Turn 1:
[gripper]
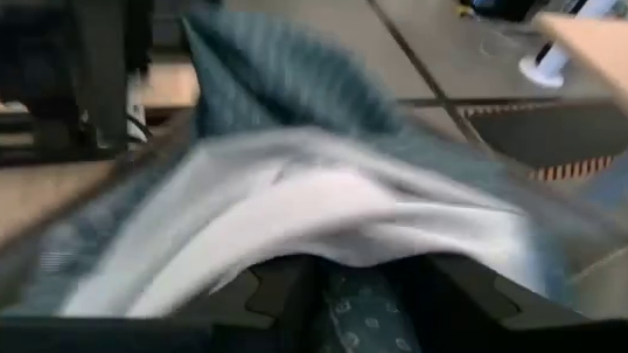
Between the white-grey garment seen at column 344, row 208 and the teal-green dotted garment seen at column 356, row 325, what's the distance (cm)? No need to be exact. About 3 cm, straight-line.
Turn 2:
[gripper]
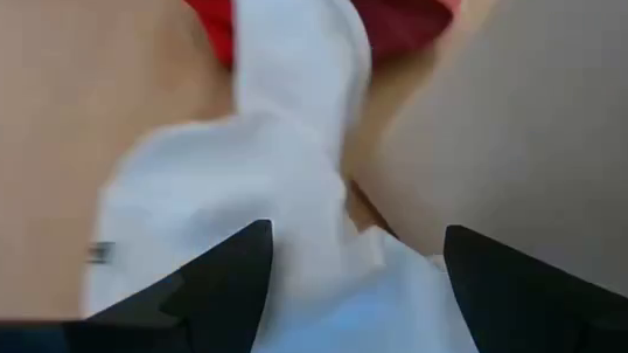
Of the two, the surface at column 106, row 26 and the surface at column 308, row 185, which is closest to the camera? The surface at column 308, row 185 is the nearer one.
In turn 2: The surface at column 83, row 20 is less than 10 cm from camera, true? no
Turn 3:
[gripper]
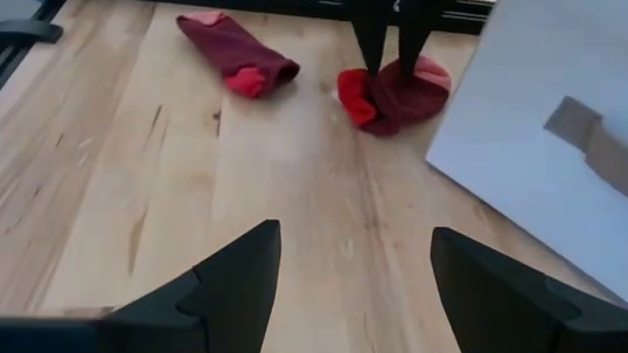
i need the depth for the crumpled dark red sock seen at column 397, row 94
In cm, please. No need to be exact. The camera is 36 cm from the crumpled dark red sock seen at column 397, row 94.
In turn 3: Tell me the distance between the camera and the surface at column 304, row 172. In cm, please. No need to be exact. About 31 cm from the camera.
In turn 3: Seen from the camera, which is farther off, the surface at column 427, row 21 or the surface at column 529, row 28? The surface at column 427, row 21 is further.
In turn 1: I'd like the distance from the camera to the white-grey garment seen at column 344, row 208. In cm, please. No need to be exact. 9 cm.
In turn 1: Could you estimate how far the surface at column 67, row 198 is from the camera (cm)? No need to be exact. Approximately 41 cm.
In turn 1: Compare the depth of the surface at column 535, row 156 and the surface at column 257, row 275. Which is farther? The surface at column 535, row 156 is further.
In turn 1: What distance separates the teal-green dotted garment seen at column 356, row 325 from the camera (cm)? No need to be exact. Somewhere near 9 cm.
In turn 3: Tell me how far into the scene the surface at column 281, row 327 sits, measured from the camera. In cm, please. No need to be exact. 22 cm.
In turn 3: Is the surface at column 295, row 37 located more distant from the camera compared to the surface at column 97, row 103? yes
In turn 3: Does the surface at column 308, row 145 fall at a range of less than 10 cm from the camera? no
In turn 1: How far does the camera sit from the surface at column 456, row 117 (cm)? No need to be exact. Roughly 201 cm from the viewpoint.
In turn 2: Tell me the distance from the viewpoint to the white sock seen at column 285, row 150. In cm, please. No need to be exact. Its depth is about 13 cm.
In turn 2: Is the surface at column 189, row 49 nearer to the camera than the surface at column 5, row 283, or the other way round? I'd say the surface at column 5, row 283.
